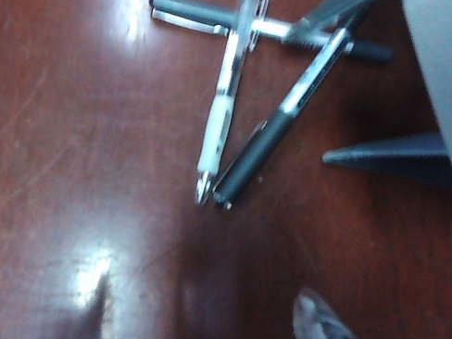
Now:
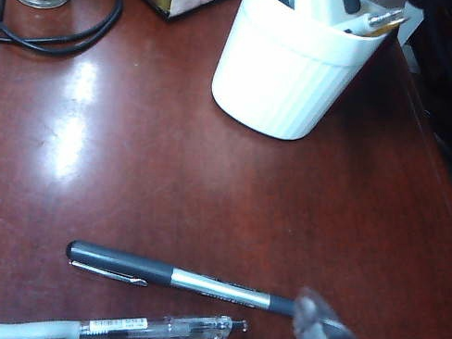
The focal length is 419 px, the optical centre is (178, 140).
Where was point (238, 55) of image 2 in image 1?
out of view
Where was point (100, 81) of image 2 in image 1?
out of view
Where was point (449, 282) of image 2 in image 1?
out of view
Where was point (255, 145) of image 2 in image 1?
out of view
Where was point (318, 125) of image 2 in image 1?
out of view
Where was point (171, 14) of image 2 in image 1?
out of view
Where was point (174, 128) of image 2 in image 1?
out of view
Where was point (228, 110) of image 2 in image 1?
out of view
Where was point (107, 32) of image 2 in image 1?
out of view
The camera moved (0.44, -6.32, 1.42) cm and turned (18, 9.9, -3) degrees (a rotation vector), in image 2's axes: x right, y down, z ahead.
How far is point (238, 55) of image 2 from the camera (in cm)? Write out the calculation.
Same point in image 1: out of view, so can't triangulate
Depth by eye ≈ 27.7 cm
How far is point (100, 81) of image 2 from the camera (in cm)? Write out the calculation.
Same point in image 1: out of view, so can't triangulate
Depth by eye ≈ 31.2 cm
